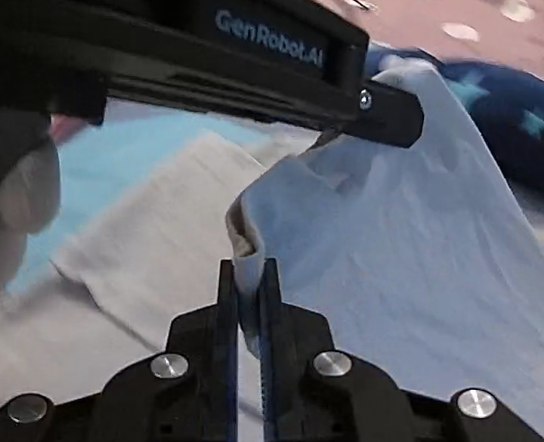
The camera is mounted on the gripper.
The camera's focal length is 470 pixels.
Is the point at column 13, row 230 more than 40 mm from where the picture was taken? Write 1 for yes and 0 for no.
1
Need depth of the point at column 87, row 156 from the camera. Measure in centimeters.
The camera is 39.1 cm from the point at column 87, row 156.
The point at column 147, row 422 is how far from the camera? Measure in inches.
2.7 in.
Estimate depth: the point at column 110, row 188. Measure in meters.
Its depth is about 0.346 m.
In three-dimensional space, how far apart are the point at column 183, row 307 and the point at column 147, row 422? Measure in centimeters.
Close to 18.9 cm.
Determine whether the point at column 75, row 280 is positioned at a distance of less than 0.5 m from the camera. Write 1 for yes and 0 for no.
1
